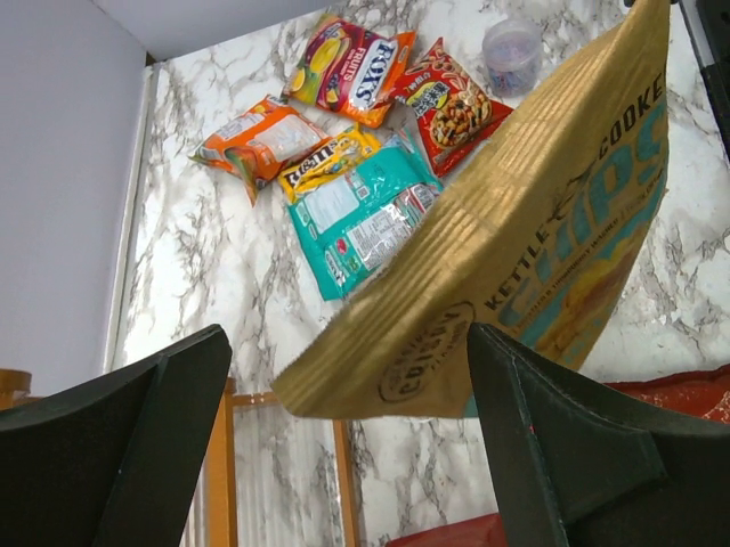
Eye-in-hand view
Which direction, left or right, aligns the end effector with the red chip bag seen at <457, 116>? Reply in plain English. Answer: For alignment with the red chip bag seen at <457, 116>, the direction of travel is right.
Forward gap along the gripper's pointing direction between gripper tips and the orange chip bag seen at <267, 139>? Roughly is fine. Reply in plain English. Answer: The axial distance from the jaws to the orange chip bag seen at <267, 139> is 16in.
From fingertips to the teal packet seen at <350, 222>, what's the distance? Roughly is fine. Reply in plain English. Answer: Measured at the fingertips, my distance to the teal packet seen at <350, 222> is 14in.
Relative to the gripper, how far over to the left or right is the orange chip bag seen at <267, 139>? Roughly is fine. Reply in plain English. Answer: With respect to the gripper tips, the lateral displacement of the orange chip bag seen at <267, 139> is 4in left.
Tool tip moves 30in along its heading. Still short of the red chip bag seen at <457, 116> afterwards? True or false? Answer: False.
